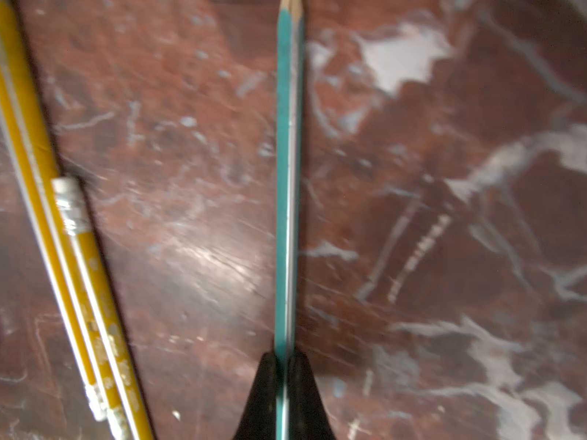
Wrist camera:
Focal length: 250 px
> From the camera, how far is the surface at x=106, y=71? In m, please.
0.080 m
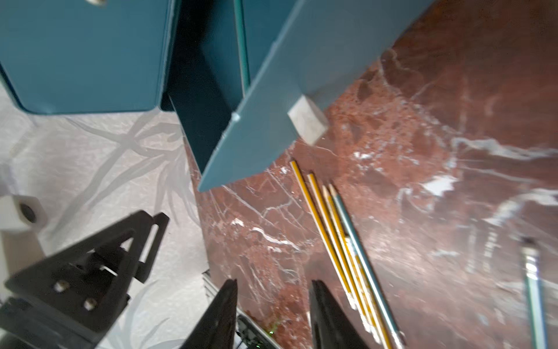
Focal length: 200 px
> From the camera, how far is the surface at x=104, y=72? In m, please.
0.123 m
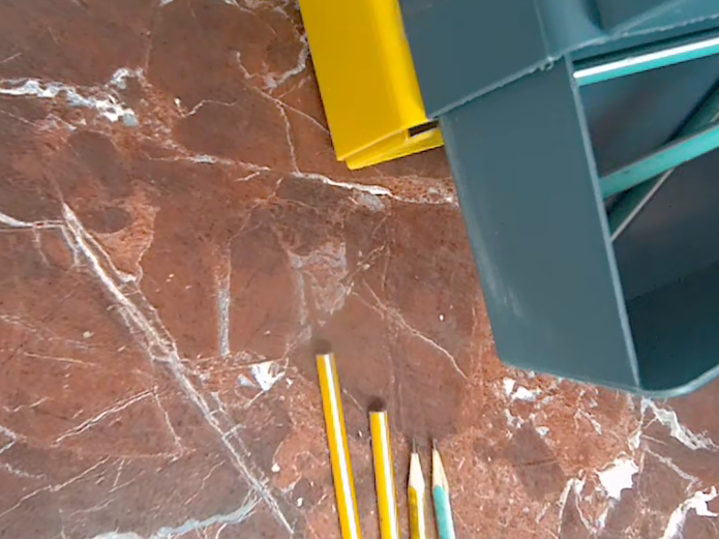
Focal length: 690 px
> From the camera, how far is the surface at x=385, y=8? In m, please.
0.207 m
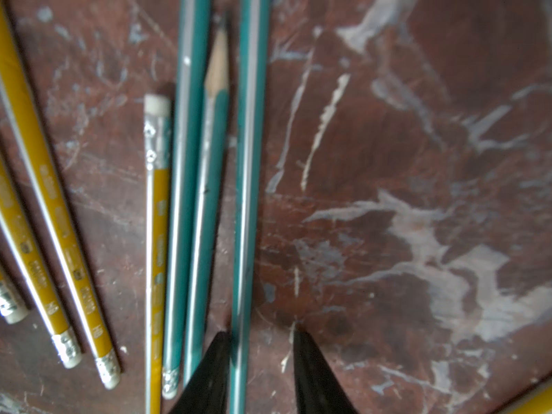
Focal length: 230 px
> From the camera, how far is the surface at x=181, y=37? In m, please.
0.060 m
